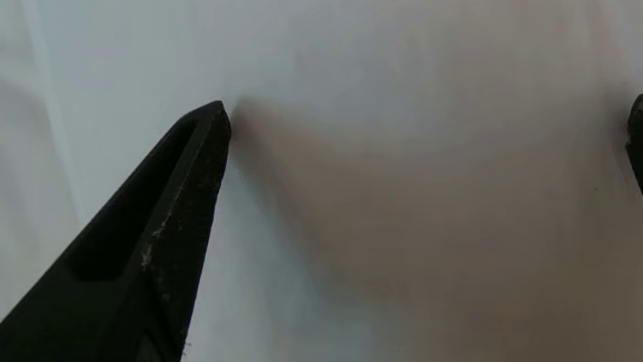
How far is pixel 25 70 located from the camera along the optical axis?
0.849ft

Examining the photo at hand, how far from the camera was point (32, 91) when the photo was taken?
259 millimetres

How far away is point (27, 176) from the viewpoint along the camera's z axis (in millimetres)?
255

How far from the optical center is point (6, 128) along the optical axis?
0.838 ft

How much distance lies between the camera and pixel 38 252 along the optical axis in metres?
0.253
